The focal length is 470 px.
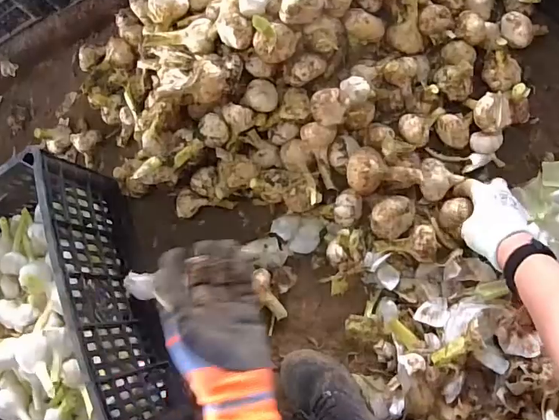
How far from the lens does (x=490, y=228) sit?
50.7cm

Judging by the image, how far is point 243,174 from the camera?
2.135ft

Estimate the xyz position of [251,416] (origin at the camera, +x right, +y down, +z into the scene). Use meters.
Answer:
(-0.026, 0.166, 0.356)

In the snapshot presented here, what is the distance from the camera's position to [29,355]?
1.731 ft

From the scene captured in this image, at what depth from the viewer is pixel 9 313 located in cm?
58.6

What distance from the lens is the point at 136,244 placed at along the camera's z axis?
0.743 meters

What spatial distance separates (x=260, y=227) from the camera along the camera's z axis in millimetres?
698

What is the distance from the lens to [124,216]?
74.7cm

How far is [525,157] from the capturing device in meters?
0.624

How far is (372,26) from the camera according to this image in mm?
593
